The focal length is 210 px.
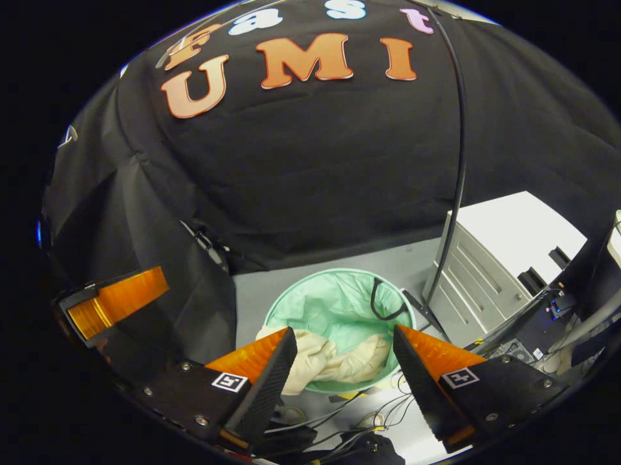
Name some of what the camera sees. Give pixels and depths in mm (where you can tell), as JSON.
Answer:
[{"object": "white ribbed box", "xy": [494, 259], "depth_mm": 382}, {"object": "black cable", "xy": [462, 170]}, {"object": "hamper", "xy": [326, 296]}]

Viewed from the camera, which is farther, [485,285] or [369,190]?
[369,190]

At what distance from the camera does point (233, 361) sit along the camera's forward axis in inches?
3.64

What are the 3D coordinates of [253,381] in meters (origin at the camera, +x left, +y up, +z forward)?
(0.033, -0.084, 0.076)

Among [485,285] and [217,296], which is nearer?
[485,285]

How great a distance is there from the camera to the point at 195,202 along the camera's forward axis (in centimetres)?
88.8

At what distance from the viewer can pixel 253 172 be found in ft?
2.698

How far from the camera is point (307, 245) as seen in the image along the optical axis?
3.494 ft

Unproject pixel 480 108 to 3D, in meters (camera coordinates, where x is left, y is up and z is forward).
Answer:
(-0.842, 0.764, 0.603)

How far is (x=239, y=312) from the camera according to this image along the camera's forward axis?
1.037 metres

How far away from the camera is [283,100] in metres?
0.640

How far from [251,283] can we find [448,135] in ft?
4.530

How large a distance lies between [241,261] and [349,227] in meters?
0.656

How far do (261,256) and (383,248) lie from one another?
674mm

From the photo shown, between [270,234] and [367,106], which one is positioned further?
[270,234]

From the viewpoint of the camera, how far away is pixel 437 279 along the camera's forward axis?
2.180ft

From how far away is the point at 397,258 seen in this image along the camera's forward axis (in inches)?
39.21

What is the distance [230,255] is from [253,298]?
30.2 centimetres
